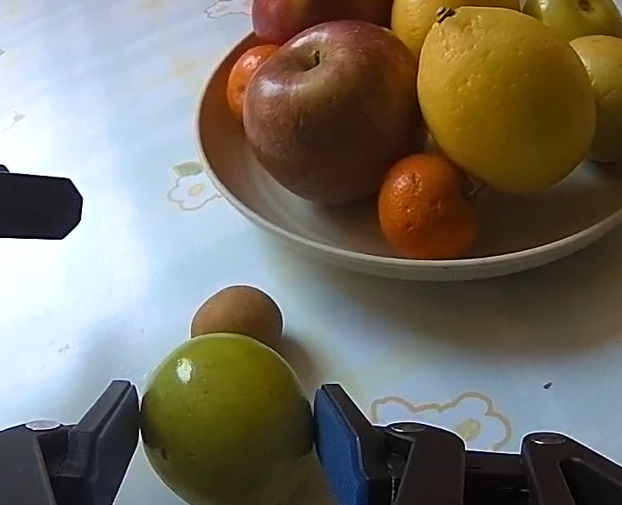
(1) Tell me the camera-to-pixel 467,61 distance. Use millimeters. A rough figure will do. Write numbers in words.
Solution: one hundred seventy-seven millimetres
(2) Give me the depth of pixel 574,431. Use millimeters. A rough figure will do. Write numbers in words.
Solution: one hundred seventy millimetres
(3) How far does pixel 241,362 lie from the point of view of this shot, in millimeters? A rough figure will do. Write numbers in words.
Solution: one hundred thirty-four millimetres
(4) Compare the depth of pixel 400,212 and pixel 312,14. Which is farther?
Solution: pixel 312,14
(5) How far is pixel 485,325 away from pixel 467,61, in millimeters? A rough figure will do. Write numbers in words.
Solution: eighty-two millimetres
